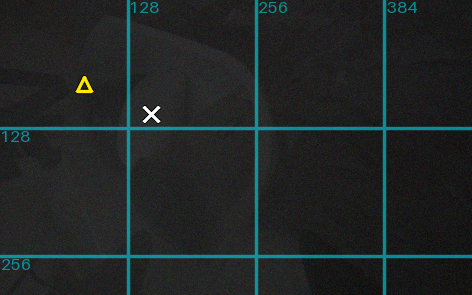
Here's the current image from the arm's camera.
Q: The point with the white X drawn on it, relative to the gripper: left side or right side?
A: left
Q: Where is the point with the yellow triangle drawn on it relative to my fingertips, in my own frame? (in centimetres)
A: 16.6 to the left, then 6.1 up, then 13.7 forward
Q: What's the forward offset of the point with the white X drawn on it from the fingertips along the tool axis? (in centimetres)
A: 7.0
